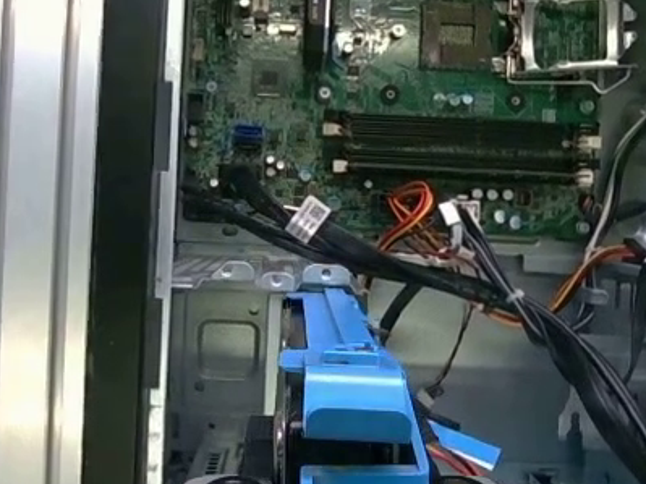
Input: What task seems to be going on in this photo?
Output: Working on a computer's internal parts
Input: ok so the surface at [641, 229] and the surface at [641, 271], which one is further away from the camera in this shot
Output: The surface at [641, 229]
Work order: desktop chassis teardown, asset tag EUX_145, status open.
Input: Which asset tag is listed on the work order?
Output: The asset tag on the work order is EUX_145.
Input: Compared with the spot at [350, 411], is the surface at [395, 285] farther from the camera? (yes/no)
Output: Yes
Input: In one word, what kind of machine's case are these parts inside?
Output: Computer
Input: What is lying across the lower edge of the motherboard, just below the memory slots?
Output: A bundle of black cables runs across there.
